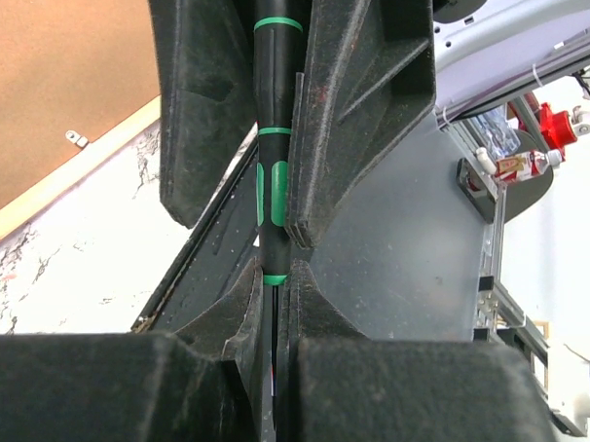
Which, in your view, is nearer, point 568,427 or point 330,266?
point 330,266

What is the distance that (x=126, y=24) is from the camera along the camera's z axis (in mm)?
354

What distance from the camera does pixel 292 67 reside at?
11.3 centimetres

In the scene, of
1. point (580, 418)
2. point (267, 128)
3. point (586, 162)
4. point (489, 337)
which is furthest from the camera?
point (586, 162)

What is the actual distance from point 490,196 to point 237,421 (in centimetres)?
89.5

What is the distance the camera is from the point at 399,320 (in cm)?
53.9

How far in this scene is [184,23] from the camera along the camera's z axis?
0.393 feet

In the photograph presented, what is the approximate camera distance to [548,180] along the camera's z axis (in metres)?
1.284

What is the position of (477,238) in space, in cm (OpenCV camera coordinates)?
(37.2, 3.5, 77.0)

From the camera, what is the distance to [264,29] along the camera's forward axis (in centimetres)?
11.1

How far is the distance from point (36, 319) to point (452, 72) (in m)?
0.721

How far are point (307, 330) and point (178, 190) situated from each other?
0.070 meters

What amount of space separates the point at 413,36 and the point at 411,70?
0.012m

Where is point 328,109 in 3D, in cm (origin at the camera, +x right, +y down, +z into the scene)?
(0.9, -3.0, 10.2)

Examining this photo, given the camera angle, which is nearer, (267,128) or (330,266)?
(267,128)

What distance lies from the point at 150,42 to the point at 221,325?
36.5 centimetres

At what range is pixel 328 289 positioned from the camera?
46.0 cm

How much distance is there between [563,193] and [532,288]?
1.719 feet

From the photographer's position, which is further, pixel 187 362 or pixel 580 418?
pixel 580 418

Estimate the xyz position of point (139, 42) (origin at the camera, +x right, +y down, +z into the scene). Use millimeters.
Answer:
(-146, -168, 358)

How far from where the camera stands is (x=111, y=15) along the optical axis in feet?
1.135

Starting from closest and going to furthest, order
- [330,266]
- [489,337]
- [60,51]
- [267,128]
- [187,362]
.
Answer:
[187,362] → [267,128] → [60,51] → [330,266] → [489,337]

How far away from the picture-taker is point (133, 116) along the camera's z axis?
331 mm
